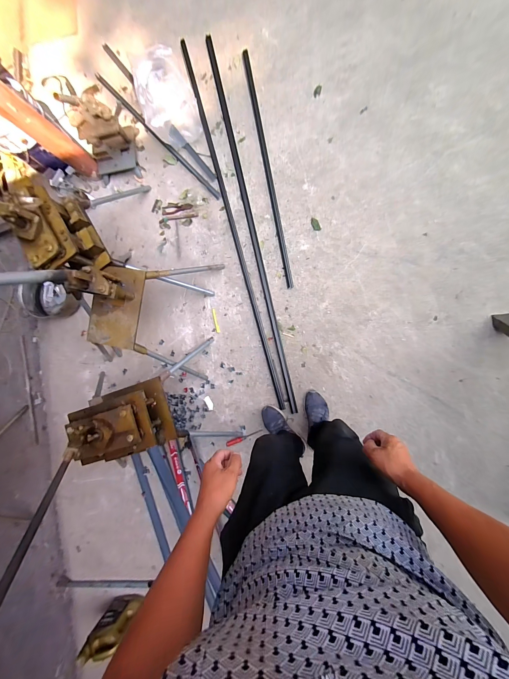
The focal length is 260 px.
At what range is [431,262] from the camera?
1141 mm

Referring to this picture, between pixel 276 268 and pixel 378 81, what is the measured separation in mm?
927

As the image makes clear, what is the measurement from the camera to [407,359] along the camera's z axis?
1.208 metres

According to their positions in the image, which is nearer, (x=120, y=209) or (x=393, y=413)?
(x=393, y=413)

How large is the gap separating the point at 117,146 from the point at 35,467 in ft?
6.264

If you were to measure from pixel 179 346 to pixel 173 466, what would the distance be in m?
0.605

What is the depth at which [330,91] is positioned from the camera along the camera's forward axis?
1.225 m

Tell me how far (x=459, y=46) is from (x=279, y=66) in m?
0.760

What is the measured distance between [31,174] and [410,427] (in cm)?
249.5

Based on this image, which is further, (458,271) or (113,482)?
(113,482)

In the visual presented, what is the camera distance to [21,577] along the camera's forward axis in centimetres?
144.6

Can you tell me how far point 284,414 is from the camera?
1280 millimetres

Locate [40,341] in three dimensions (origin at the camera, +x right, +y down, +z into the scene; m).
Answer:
(-1.260, 0.015, 1.552)

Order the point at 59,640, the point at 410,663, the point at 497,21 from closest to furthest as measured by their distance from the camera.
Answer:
the point at 410,663 → the point at 497,21 → the point at 59,640

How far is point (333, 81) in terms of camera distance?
121.8 centimetres

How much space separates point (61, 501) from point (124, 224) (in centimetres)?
153.8

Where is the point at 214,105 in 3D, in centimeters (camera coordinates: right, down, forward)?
(-20.0, -117.8, 132.9)

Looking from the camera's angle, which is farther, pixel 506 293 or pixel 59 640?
pixel 59 640

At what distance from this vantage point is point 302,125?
125.2 centimetres

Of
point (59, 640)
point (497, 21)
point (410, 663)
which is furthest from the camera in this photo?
point (59, 640)

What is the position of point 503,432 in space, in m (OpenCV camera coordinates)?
(1.085, 0.404, 1.150)

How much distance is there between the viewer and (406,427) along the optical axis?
3.920ft

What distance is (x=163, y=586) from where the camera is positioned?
344 millimetres
